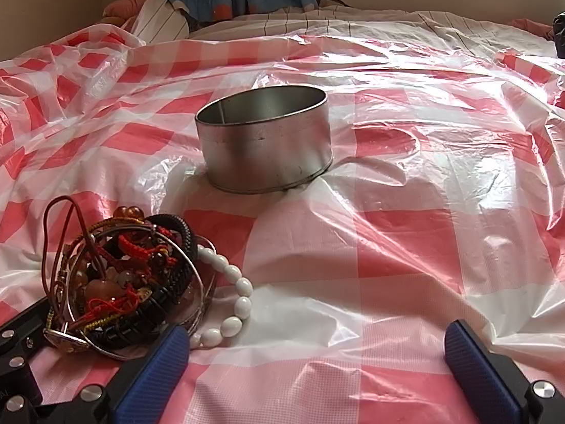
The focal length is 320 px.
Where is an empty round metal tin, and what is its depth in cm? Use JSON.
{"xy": [265, 137], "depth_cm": 18.2}
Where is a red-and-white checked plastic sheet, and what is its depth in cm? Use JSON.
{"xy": [444, 229], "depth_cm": 16.3}
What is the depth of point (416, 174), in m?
0.193
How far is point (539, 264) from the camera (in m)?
0.136
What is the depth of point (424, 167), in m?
0.196
